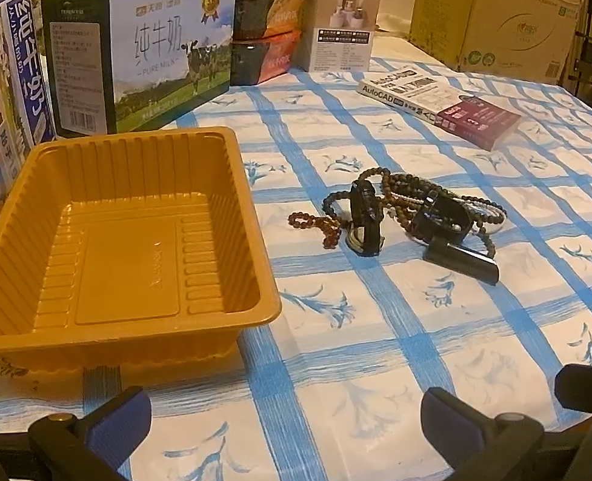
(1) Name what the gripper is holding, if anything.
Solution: Nothing
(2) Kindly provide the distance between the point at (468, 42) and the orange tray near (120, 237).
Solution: The actual distance between the point at (468, 42) and the orange tray near (120, 237) is close to 965 millimeters.
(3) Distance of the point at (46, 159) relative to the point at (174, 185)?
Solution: As the crow flies, the point at (174, 185) to the point at (46, 159) is 137 millimeters.
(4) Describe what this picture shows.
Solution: A table with a blue-and-white patterned cloth holds an orange plastic tray, a pile of beaded strings and dark accessories, a book and several boxes, with gripper fingers at the bottom edge.
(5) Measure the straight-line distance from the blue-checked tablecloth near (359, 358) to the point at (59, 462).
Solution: Going straight from the blue-checked tablecloth near (359, 358) to the point at (59, 462) covers 270 millimeters.
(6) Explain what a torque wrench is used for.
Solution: It is used to tighten bolts or nuts to a specific torque.
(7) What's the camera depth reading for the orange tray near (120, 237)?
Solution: The orange tray near (120, 237) appears at a camera distance of 399 millimeters.
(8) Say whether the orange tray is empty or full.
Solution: Empty
